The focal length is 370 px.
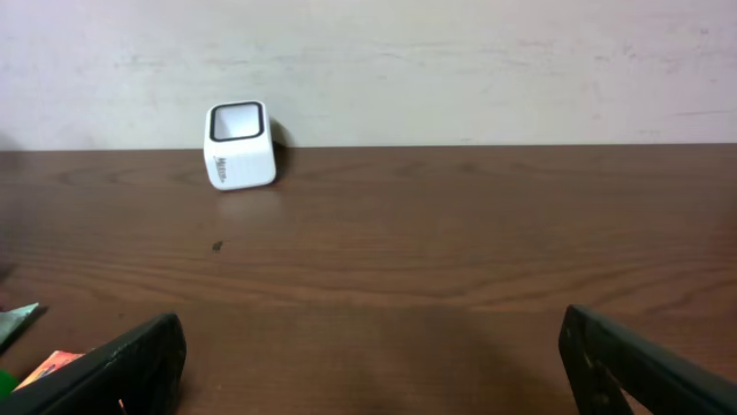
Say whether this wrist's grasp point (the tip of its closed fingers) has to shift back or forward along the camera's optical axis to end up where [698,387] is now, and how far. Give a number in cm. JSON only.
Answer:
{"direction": "back", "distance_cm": 3.5}

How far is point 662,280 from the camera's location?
328 mm

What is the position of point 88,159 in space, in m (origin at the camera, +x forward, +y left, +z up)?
(0.622, 0.465, 0.078)

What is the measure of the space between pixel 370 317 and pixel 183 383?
145 millimetres

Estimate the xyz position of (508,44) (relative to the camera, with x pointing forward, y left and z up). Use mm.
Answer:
(511, -197, 222)

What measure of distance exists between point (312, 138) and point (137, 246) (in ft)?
1.006

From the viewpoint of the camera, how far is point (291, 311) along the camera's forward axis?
318mm

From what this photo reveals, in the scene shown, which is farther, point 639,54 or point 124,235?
point 639,54

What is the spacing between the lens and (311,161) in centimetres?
57.3

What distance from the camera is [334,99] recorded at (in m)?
0.576

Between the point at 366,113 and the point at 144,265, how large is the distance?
0.369m

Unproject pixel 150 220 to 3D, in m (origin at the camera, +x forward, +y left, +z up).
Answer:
(0.451, 0.260, -0.018)

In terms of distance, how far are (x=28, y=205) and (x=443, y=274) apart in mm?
551

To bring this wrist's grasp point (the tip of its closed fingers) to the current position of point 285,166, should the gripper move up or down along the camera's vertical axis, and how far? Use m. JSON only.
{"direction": "up", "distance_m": 0.094}

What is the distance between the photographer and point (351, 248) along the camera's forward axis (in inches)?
15.31

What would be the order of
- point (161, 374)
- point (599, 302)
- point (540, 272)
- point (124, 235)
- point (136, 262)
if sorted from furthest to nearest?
point (124, 235) > point (136, 262) > point (540, 272) > point (599, 302) > point (161, 374)

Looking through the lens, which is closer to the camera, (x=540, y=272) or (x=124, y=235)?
(x=540, y=272)

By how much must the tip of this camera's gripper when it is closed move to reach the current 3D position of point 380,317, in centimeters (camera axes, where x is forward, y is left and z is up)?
(21.4, -1.3, -5.7)

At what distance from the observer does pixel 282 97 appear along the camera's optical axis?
58.2 centimetres

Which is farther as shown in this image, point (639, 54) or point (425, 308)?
point (639, 54)

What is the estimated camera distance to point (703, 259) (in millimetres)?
349

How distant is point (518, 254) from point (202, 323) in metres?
0.298

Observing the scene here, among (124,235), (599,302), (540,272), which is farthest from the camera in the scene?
(124,235)

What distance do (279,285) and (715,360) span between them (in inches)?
13.34

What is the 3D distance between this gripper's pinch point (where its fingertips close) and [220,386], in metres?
0.216

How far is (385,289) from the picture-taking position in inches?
13.22

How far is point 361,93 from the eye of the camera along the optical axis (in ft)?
1.864
